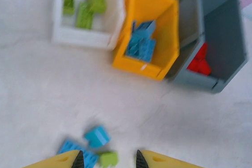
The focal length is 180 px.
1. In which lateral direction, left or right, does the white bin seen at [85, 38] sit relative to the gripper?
left
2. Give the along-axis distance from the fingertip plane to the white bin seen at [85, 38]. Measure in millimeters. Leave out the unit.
262
